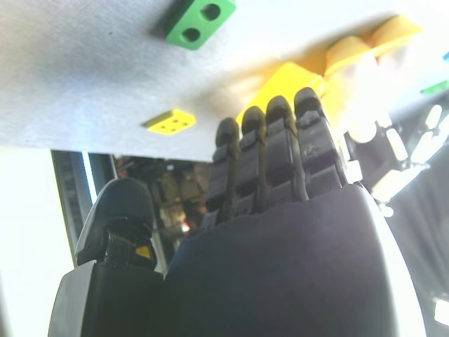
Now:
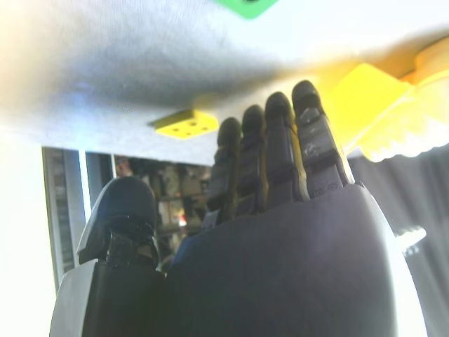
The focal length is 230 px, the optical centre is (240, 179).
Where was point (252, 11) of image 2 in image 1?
[195, 43]
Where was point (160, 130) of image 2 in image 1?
[150, 128]
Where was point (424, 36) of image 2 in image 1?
[324, 38]
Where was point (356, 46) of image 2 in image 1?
[278, 52]
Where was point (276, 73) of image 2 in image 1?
[227, 76]
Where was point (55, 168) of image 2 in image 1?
[65, 175]
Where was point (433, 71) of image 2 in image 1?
[334, 62]
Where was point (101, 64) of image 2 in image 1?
[107, 83]
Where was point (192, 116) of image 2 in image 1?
[173, 114]
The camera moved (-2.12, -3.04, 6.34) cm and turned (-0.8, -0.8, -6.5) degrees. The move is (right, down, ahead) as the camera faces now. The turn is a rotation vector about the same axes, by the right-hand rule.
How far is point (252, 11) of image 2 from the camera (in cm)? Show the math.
In image 1: (195, 43)
Lens distortion: small
Corrected for the turn = (195, 43) rotated by (0.8, 0.8, 6.5) degrees = (214, 35)
Disparity in x = 214 - 252 = -38 px
Pixels from centre = 214 - 240 = -26 px
Depth = (focal length × move right - pixels from centre × move ahead) / disparity = (230 × (-2.12) - (-26) × 6.34) / (-38) = (-487.6 - (-164.84)) / (-38) = -322.76 / (-38) = 8.5 cm
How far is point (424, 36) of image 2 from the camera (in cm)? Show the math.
In image 1: (324, 38)
Lens distortion: small
Corrected for the turn = (324, 38) rotated by (0.8, 0.8, 6.5) degrees = (344, 44)
Disparity in x = 344 - 424 = -80 px
Pixels from centre = 344 - 240 = 104 px
Depth = (focal length × move right - pixels from centre × move ahead) / disparity = (230 × (-2.12) - 104 × 6.34) / (-80) = (-487.6 - 659.36) / (-80) = -1146.96 / (-80) = 14.3 cm
